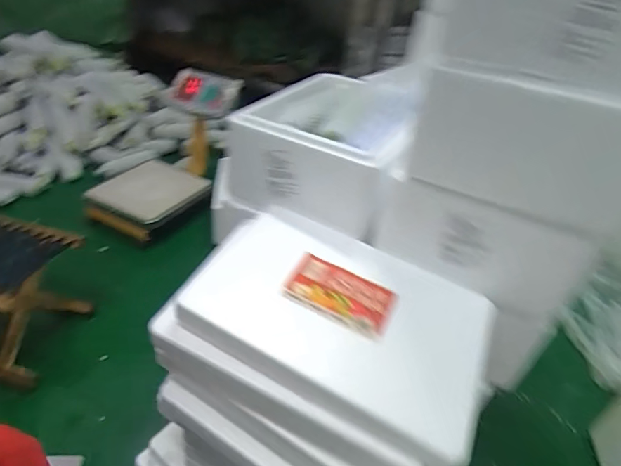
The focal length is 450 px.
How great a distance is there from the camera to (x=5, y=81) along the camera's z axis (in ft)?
5.016

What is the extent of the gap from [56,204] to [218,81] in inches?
26.44

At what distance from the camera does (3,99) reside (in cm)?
150.6

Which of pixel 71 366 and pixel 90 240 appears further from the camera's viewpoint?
pixel 90 240

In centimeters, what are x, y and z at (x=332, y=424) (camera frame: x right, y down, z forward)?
(2.2, 20.8, 49.6)

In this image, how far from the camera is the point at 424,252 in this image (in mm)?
654

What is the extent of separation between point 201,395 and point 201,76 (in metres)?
1.213

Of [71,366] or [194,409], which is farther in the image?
[71,366]

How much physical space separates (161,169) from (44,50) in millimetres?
668

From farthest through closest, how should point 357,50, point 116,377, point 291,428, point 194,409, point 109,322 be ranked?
point 357,50 > point 109,322 > point 116,377 > point 194,409 > point 291,428

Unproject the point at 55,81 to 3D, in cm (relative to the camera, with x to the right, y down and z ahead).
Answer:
(-98.3, -58.2, 160.2)

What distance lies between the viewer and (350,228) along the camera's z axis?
68.3cm

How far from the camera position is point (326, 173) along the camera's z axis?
2.180ft

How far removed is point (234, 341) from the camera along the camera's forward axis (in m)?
0.515

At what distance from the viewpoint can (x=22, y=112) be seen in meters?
1.532

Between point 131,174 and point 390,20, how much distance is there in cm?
141.1

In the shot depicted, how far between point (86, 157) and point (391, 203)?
142.9 centimetres

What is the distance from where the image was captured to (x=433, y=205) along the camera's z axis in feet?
2.023

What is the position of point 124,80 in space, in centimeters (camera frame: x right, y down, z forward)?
(-78.6, -64.4, 179.3)

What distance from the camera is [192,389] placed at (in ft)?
1.929

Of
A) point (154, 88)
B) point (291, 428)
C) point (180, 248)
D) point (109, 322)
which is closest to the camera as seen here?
point (291, 428)

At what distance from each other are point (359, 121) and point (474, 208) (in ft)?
0.853

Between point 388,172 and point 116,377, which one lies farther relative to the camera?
point 116,377
